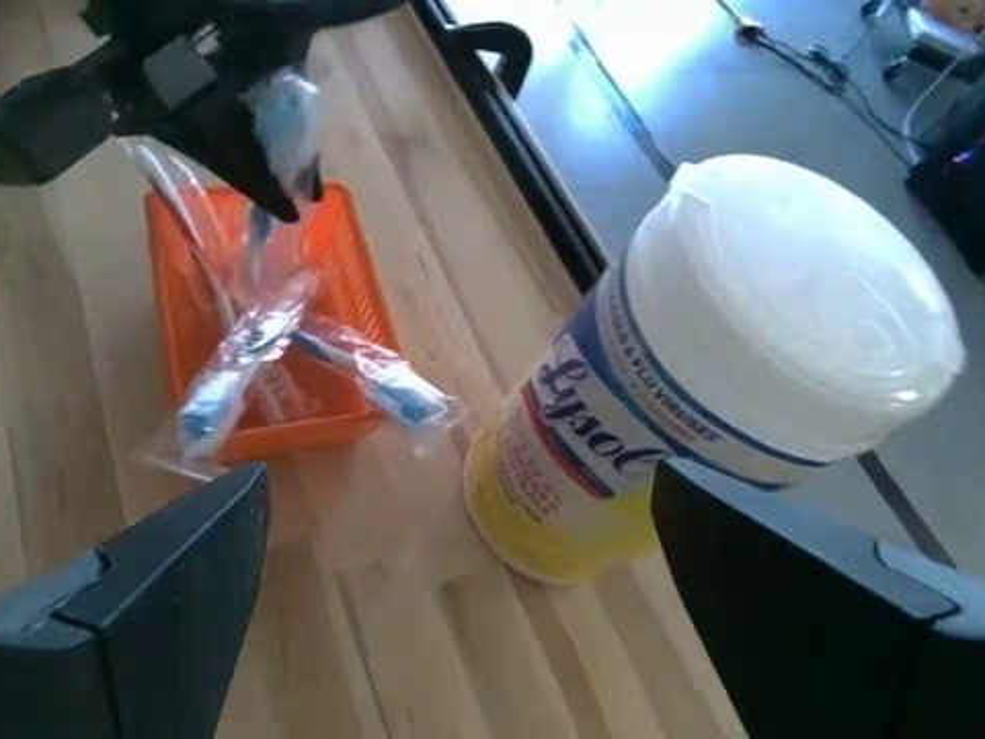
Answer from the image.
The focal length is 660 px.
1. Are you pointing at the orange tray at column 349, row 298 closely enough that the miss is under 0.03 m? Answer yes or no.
no
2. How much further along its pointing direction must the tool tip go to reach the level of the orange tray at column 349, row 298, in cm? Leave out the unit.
27
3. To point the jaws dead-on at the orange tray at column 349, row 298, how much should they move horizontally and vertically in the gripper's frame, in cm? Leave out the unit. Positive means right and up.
(-5, -4)
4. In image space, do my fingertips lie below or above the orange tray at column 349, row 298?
below
